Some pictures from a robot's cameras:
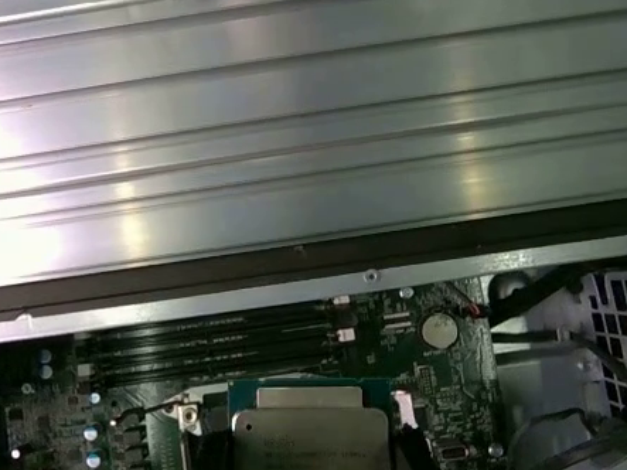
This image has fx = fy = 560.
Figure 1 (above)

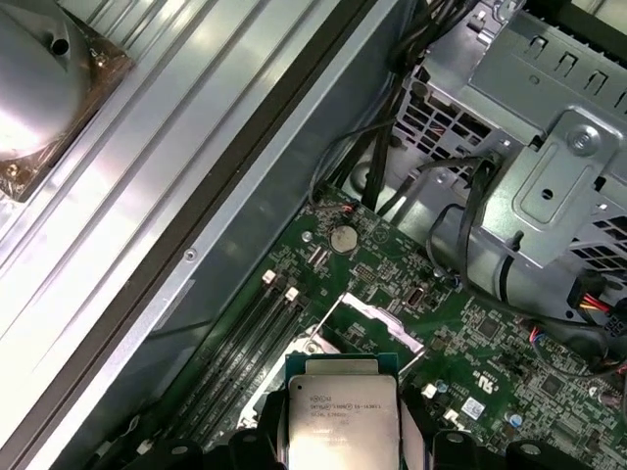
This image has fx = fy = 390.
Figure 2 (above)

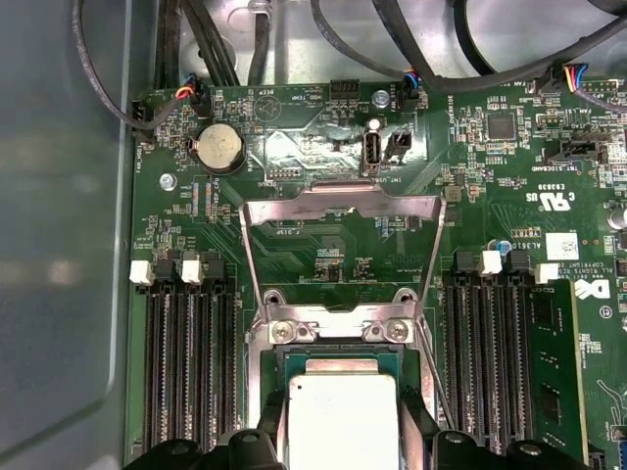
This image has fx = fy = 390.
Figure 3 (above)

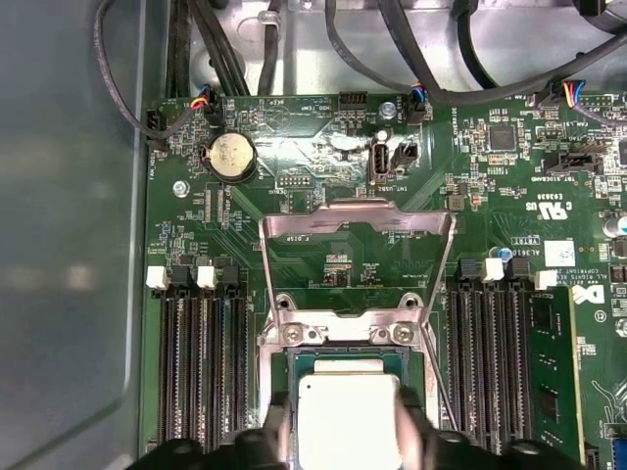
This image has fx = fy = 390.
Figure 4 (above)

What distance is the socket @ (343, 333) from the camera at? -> 16.2 centimetres
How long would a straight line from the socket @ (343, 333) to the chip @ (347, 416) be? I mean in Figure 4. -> 3.3 centimetres
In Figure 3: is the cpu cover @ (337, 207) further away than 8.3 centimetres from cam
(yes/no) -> yes
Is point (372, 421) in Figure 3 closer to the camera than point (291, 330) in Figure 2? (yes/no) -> yes
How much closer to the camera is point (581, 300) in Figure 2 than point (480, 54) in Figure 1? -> 13.1 centimetres
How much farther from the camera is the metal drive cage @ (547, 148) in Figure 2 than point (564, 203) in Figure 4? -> 3.8 centimetres
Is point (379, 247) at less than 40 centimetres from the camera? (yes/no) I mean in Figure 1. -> yes
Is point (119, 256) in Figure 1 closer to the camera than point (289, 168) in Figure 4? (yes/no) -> no
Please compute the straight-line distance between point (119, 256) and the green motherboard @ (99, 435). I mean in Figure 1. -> 11.0 centimetres
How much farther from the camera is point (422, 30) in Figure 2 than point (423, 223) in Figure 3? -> 5.2 centimetres
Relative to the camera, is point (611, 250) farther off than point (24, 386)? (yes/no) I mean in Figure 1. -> no
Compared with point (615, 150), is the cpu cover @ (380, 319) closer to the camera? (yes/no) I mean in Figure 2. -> no
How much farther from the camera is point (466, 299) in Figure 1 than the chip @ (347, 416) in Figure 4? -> 17.9 centimetres
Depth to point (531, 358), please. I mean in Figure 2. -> 27.6 centimetres
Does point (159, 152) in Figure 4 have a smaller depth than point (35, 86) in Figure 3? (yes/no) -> no
